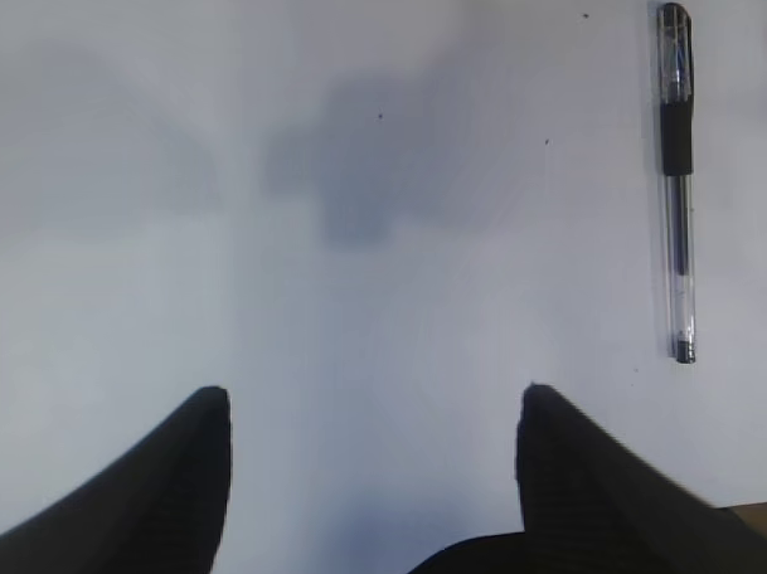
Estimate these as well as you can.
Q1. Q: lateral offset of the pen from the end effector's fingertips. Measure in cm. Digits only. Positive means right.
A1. 12.3

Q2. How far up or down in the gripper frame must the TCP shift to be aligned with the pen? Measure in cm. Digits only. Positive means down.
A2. -5.9

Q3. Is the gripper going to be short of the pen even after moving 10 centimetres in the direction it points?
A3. yes

